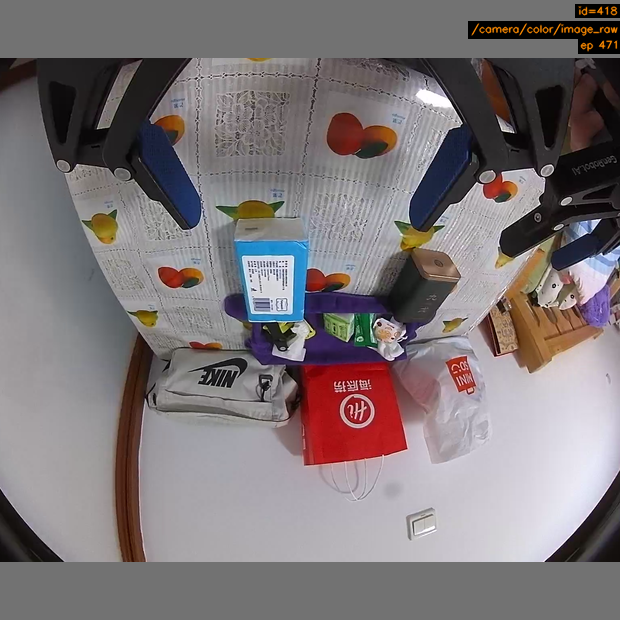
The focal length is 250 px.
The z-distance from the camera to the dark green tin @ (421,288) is 35.5cm.
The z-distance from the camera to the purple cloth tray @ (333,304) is 42.7cm.
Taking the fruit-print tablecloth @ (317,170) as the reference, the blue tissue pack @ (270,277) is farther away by 5.7cm.
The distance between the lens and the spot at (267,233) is 28.5cm.
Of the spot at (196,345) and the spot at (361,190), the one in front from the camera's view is the spot at (361,190).
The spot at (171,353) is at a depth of 58.8cm.
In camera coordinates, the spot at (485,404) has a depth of 48.5cm.
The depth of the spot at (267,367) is 56.9cm.
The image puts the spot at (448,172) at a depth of 6.8cm.
